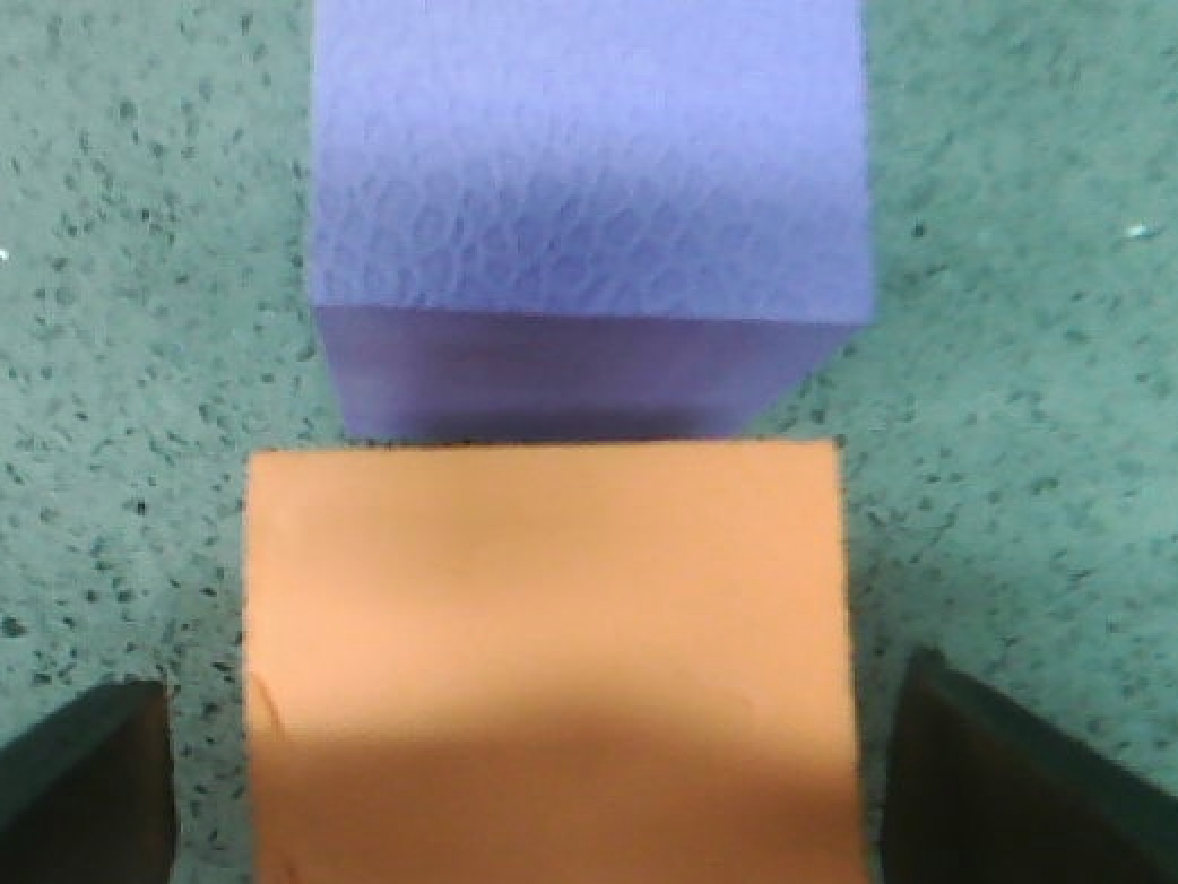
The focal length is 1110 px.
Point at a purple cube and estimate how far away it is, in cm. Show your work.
Position in the image: (593, 213)
Edges: (313, 220), (867, 220)
Span in pixels = 867 - 313 = 554 px
Physical span ≈ 5.9 cm
Depth = focal length · physical span / span in pixels = 1110 · 5.9 / 554 = 11.8 cm
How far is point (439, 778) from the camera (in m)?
0.11
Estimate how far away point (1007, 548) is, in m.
0.18
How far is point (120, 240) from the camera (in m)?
0.17
